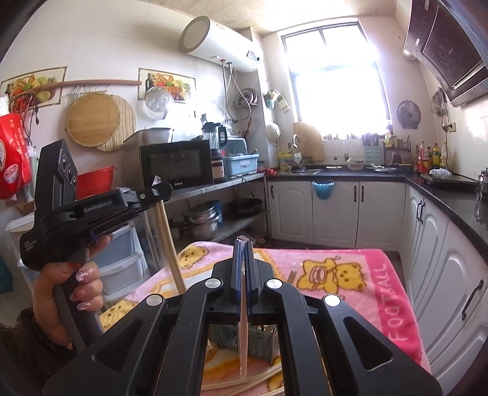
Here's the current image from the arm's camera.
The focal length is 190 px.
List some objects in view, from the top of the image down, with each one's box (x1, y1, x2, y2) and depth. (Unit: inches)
black blender: [202, 122, 228, 182], 50.4 in
black microwave oven: [122, 140, 214, 190], 37.3 in
blue plastic container: [312, 182, 334, 200], 54.2 in
stainless steel pot: [182, 203, 217, 225], 45.4 in
stainless steel pot: [188, 214, 222, 240], 46.5 in
gray plastic basket: [208, 324, 279, 363], 9.5 in

